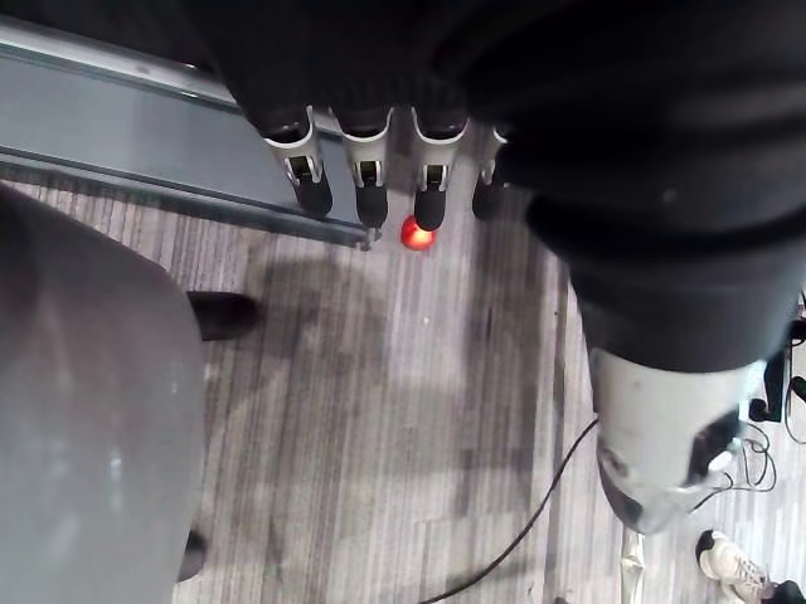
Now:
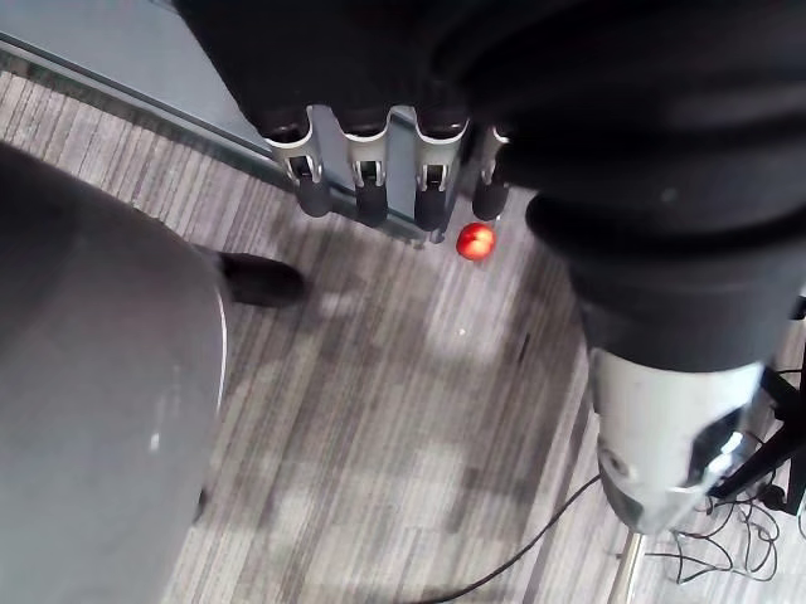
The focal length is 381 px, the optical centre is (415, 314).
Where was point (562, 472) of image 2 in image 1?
[553, 432]
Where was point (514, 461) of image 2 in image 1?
[505, 433]
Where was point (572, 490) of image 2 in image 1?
[566, 447]
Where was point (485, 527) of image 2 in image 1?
[492, 504]
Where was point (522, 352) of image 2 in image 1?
[488, 328]
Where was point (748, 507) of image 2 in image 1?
hidden
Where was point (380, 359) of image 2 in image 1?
[352, 365]
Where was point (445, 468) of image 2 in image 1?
[440, 456]
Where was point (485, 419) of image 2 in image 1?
[468, 400]
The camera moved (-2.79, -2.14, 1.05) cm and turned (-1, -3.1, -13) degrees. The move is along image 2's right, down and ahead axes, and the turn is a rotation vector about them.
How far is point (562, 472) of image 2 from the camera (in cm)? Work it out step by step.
Same point in image 1: (553, 432)
Lens distortion: small
With the camera's turn undone = (553, 432) rotated by (1, 3.1, 13) degrees = (546, 458)
Disparity in x = 546 - 562 = -16 px
Pixels from centre = 546 - 415 = 131 px
Depth = (focal length * move right - pixels from centre * move ahead) / disparity = (381 * (-2.79) - 131 * 1.05) / (-16) = (-1062.99 - 137.55) / (-16) = -1200.54 / (-16) = 75.0 cm
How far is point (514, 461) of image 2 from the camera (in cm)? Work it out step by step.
Same point in image 1: (505, 433)
Lens distortion: small
With the camera's turn undone = (505, 433) rotated by (1, 3.1, 13) degrees = (498, 447)
Disparity in x = 498 - 514 = -16 px
Pixels from centre = 498 - 415 = 83 px
Depth = (focal length * move right - pixels from centre * move ahead) / disparity = (381 * (-2.79) - 83 * 1.05) / (-16) = (-1062.99 - 87.15) / (-16) = -1150.14 / (-16) = 71.9 cm
